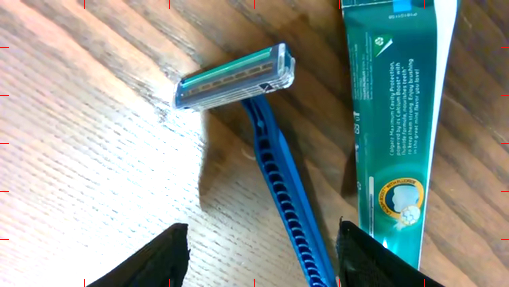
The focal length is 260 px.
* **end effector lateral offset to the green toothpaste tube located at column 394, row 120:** Right by 4.5 cm.
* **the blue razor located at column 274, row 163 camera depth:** 9.3 cm.
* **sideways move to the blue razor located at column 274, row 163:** Right by 0.7 cm.
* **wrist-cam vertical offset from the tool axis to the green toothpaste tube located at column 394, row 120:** Up by 4.3 cm.
